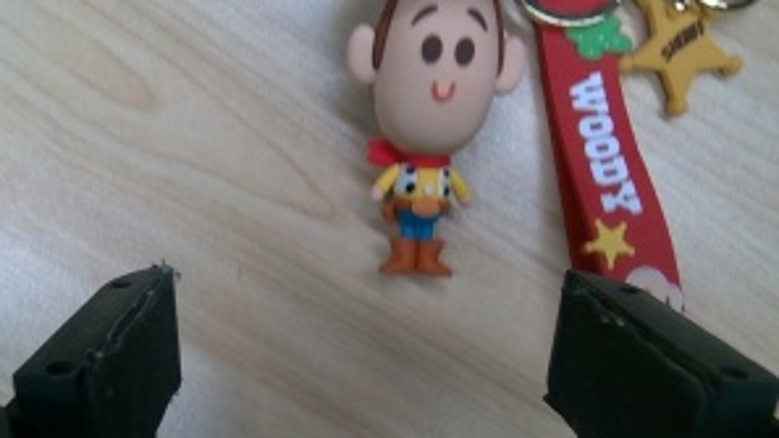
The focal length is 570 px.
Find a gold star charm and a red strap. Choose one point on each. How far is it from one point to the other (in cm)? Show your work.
Gold star charm: at (680, 53), depth ≈ 12.9 cm
Red strap: at (620, 239), depth ≈ 12.2 cm
Offset across the image ≈ 4.7 cm
Depth offset = 12.9 - 12.2 = 0.7 cm
Distance = sqrt(offset across the image^2 + depth offset^2) = sqrt(4.7^2 + 0.7^2) = 4.8 cm
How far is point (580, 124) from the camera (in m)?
0.126
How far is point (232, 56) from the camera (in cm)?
12.9
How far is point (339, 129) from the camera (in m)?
0.130
